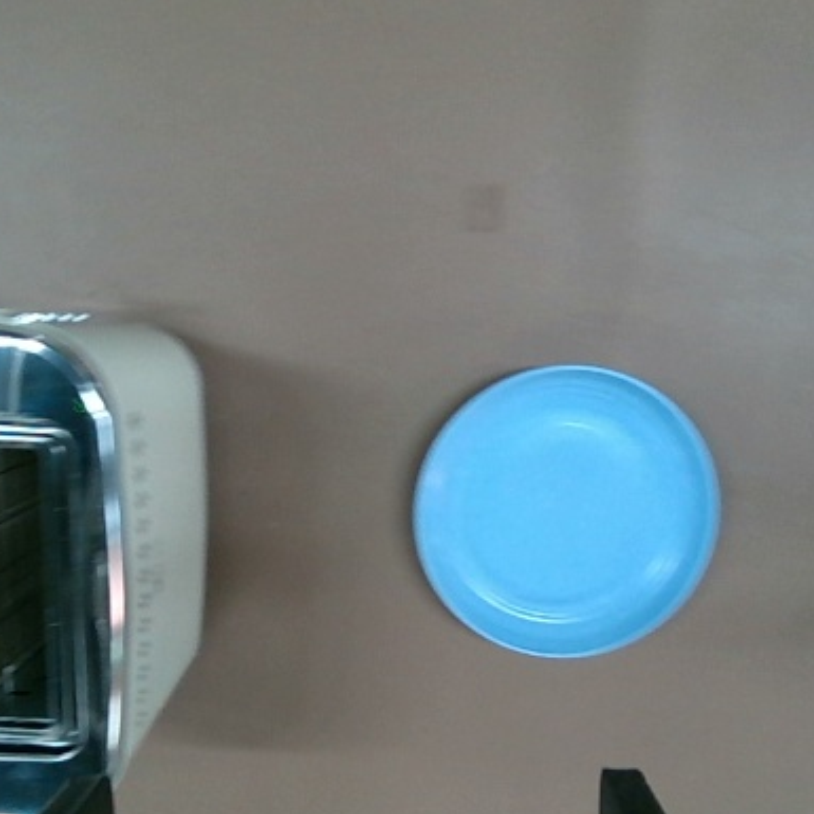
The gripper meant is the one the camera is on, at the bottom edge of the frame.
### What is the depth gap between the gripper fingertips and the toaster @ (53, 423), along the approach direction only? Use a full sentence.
The fingertips would come level with the toaster @ (53, 423) after a forward move of 20.6 cm.

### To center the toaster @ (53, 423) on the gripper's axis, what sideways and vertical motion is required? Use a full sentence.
The alignment correction needed for the toaster @ (53, 423) in the tool frame is 15.1 cm to the left and 7.0 cm up.

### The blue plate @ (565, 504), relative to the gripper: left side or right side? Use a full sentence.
The lateral correction needed for the blue plate @ (565, 504) is to the right.

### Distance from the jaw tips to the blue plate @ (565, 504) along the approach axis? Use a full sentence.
The approach depth from the fingertips to the blue plate @ (565, 504) is about 39.5 cm.

